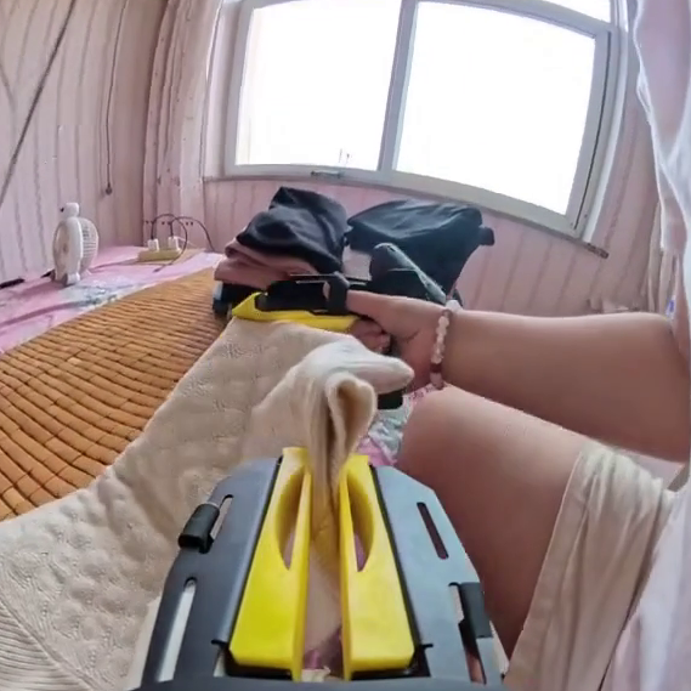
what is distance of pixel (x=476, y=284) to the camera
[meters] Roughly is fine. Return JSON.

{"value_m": 1.9}

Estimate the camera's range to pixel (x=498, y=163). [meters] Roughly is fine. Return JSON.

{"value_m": 1.9}

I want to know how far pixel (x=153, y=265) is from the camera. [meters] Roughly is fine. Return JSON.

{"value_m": 1.6}

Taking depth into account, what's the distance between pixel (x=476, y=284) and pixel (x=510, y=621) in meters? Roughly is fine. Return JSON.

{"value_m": 1.9}

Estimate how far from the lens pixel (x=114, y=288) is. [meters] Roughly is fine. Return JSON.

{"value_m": 1.2}

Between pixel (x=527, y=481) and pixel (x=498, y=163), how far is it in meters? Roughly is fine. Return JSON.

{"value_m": 2.1}

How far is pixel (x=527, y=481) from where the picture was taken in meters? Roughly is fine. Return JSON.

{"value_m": 0.3}

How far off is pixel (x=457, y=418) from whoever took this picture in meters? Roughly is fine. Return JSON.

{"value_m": 0.5}

